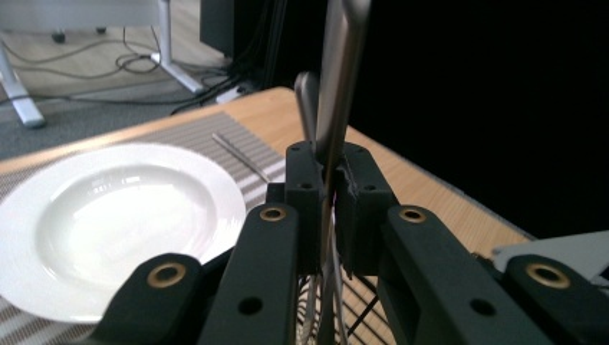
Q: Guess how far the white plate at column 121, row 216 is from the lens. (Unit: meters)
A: About 0.319 m from the camera.
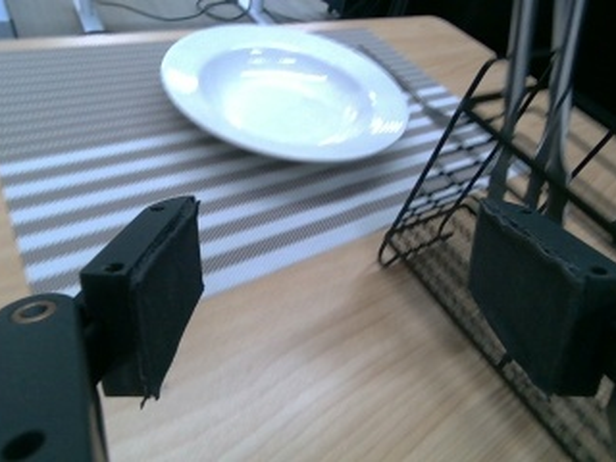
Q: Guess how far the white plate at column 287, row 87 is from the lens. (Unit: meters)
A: About 0.401 m from the camera.
